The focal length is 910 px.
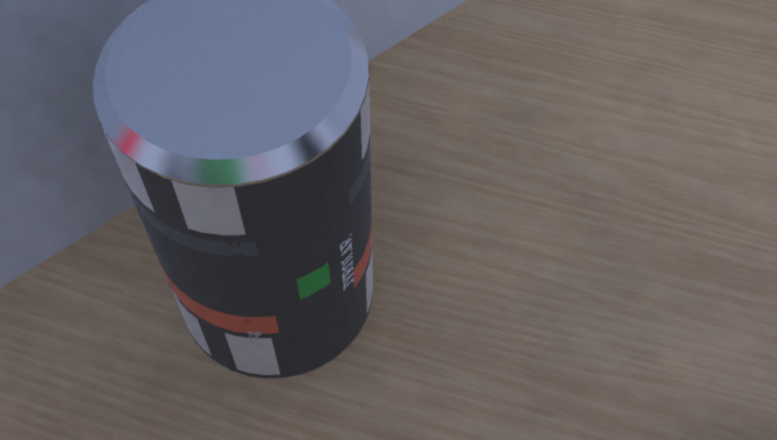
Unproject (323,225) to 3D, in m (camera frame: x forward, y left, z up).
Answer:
(0.232, 0.016, -0.002)

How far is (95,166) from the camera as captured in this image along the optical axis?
0.310m

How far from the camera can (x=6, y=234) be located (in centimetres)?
30.4

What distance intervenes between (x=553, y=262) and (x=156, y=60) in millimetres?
168

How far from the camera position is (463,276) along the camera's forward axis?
32.4 cm

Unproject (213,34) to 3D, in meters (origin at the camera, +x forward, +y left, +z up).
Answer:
(0.220, 0.042, 0.045)

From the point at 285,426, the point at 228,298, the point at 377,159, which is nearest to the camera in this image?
the point at 228,298

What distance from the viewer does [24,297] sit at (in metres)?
0.319

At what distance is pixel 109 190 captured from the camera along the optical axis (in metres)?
0.324

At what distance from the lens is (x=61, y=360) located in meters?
0.307

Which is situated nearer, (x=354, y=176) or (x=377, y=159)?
(x=354, y=176)

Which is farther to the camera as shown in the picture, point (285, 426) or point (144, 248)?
point (144, 248)

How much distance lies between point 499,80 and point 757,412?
0.160m

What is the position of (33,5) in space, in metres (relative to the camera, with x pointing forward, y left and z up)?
(0.249, 0.097, 0.058)

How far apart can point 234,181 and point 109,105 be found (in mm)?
36

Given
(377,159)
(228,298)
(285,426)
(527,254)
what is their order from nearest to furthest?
1. (228,298)
2. (285,426)
3. (527,254)
4. (377,159)

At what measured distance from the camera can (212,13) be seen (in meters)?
0.224

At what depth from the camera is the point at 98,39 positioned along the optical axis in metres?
0.273

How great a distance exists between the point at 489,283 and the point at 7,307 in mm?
168

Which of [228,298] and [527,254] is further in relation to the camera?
[527,254]

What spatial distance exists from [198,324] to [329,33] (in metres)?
0.107

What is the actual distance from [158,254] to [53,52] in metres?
0.068

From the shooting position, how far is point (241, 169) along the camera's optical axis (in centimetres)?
20.2
